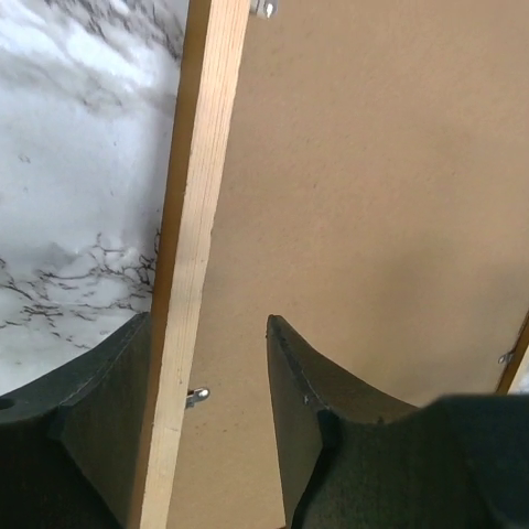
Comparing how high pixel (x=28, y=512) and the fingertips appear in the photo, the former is lower.
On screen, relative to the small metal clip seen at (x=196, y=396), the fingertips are higher.
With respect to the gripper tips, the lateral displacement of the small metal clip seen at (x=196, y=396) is 0.009m left.
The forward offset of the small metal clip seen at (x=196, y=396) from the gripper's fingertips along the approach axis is 0.008m.
